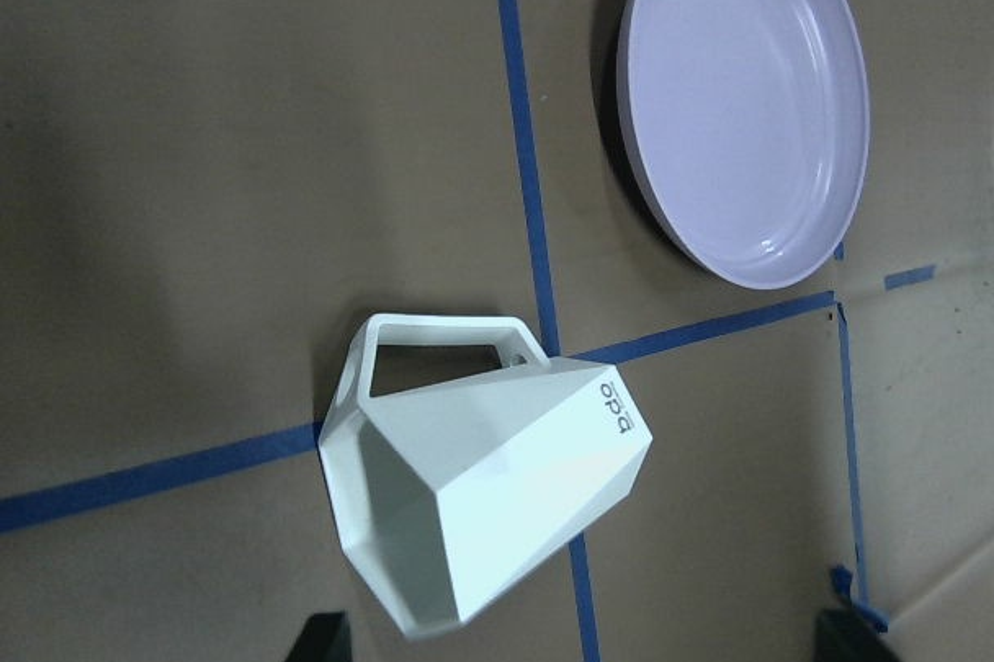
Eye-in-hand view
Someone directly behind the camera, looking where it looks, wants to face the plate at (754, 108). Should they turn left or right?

Right

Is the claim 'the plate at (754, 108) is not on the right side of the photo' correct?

No

